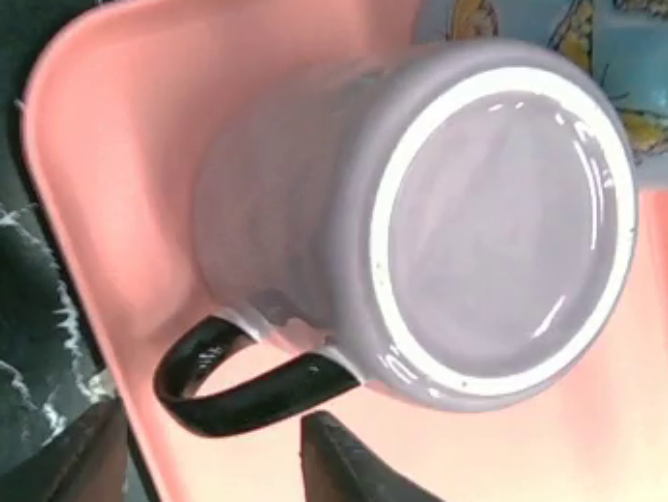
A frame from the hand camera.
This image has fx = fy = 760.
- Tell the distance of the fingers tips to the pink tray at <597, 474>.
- About 22.0 cm
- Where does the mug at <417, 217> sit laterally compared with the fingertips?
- Right by 4.1 cm
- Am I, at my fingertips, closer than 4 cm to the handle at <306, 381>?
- Yep
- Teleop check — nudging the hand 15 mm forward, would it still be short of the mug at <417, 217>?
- Yep
